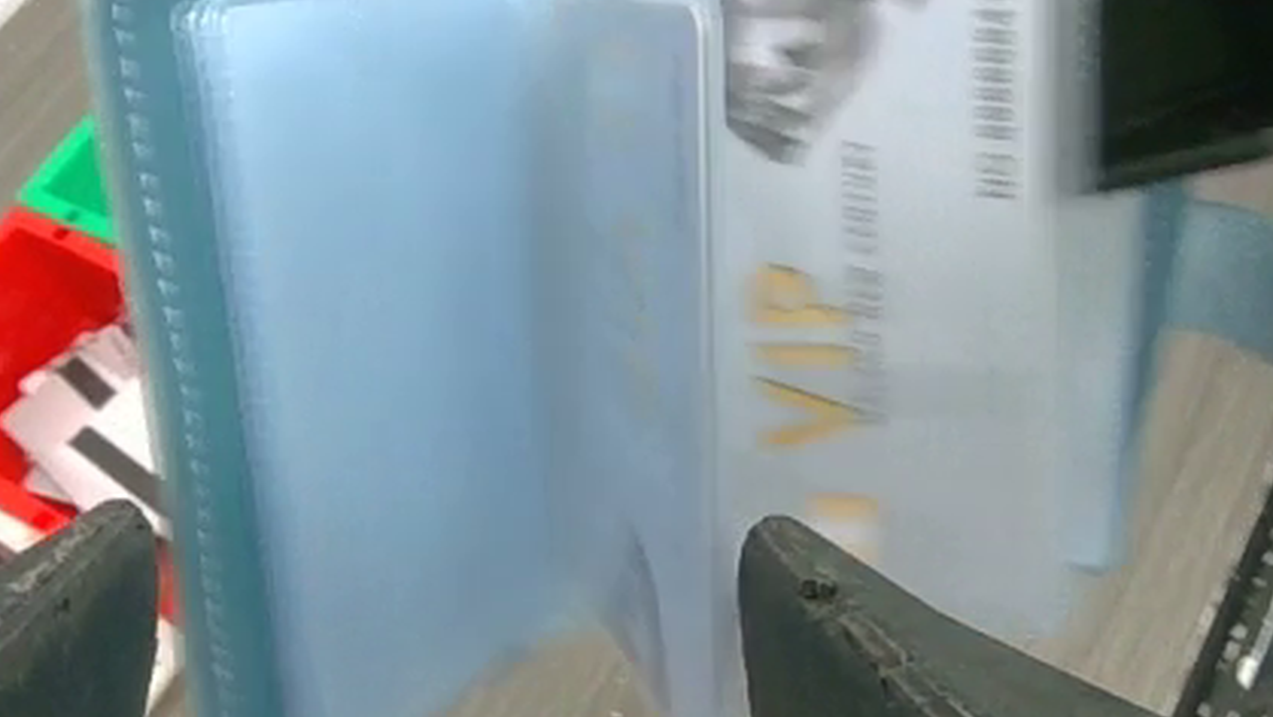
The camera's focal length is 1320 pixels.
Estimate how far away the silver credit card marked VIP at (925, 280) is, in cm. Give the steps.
True size ≈ 4.0 cm
Edges: (712, 282), (1058, 279)
Apparent size = √((1058 − 712)² + (282 − 279)²) = 346 px
Depth = focal length × true size ÷ apparent size = 1320 × 4.0 ÷ 346 = 15.3 cm
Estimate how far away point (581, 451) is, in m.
0.17
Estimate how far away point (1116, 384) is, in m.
0.18
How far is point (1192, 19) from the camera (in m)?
0.15
